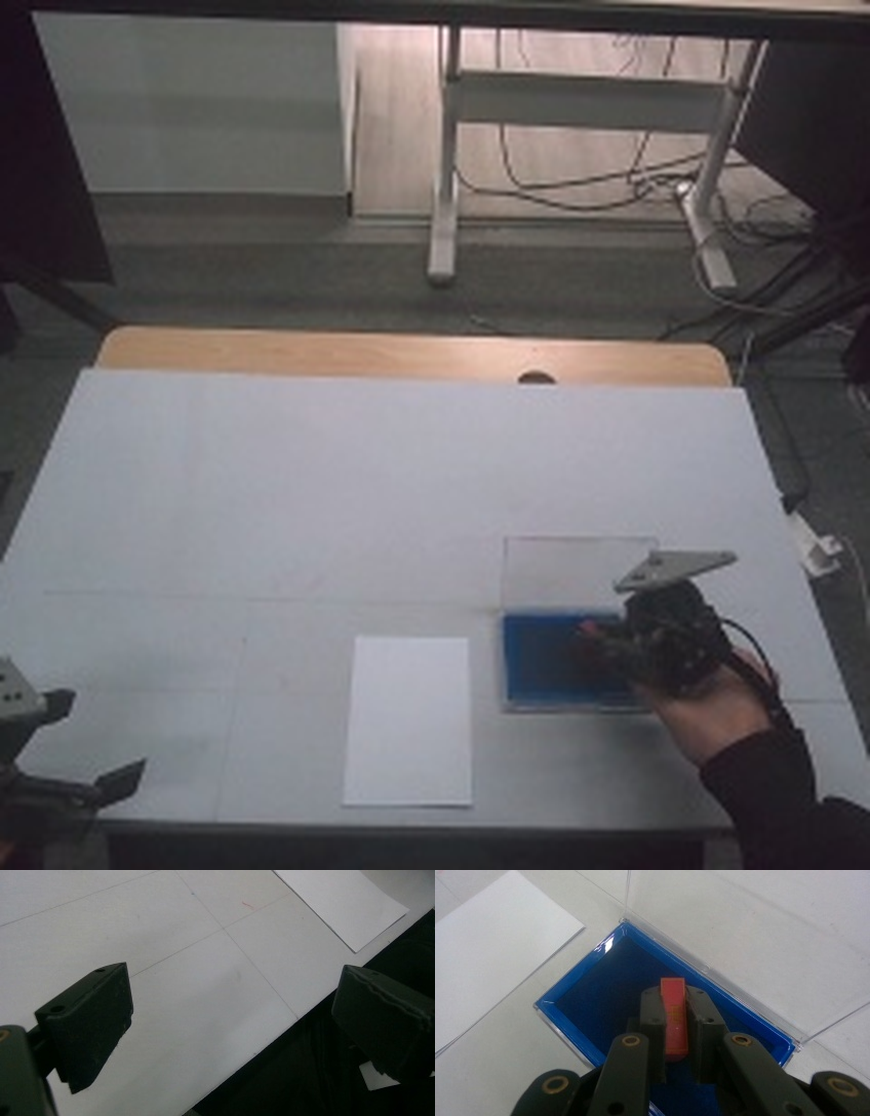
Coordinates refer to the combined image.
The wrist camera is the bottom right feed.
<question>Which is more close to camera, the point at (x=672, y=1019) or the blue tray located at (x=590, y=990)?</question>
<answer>The point at (x=672, y=1019), it seems.</answer>
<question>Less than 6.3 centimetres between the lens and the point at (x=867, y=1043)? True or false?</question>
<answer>false</answer>
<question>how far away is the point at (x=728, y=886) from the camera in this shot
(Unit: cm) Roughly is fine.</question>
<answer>Somewhere near 18 centimetres.</answer>
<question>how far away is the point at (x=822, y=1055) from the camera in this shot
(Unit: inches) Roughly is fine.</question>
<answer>5 inches from the camera.</answer>
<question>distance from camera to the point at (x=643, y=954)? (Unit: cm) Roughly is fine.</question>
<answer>Somewhere near 15 centimetres.</answer>
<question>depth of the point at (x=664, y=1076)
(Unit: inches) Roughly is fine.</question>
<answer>Depth: 3 inches.</answer>
